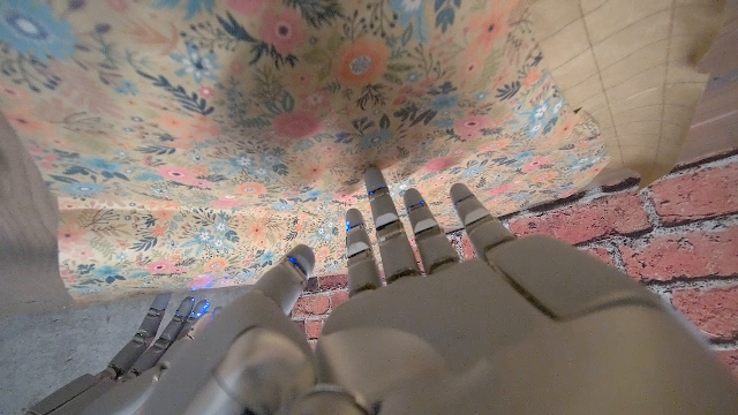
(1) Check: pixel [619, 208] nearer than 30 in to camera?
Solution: Yes.
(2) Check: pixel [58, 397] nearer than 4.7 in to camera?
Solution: No.
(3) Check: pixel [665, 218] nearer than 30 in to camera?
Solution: Yes.
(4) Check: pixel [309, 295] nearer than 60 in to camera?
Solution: Yes.
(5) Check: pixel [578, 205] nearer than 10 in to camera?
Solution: No.
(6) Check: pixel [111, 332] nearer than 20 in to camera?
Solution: No.
